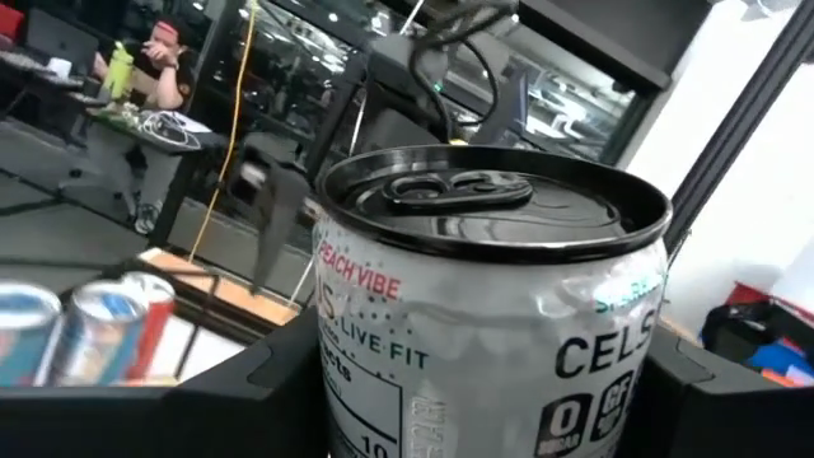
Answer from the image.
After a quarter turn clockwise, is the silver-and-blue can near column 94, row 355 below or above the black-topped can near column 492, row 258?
Above.
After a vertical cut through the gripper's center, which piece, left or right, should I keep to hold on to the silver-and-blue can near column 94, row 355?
Left.
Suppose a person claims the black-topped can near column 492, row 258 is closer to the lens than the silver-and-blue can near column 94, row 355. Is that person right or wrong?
Right.
